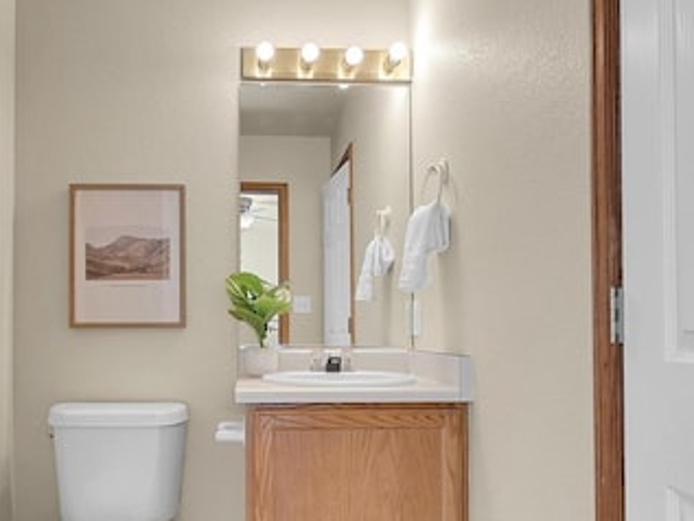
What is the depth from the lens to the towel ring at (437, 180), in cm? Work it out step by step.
Edges: (443, 158), (443, 202)
Actual size across the line of sight ≈ 13.8 cm
Apparent size = 202 - 158 = 44 px
Focal length ≈ 680 px
Depth = focal length × actual size / apparent size = 680 × 13.8 / 44 = 213.3 cm
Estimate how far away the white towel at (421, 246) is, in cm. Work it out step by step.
Edges: (433, 200), (418, 291)
Actual size across the line of sight ≈ 28.3 cm
Apparent size = √((433 - 418)² + (291 - 200)²) = 92 px
Depth = focal length × actual size / apparent size = 680 × 28.3 / 92 = 209.2 cm
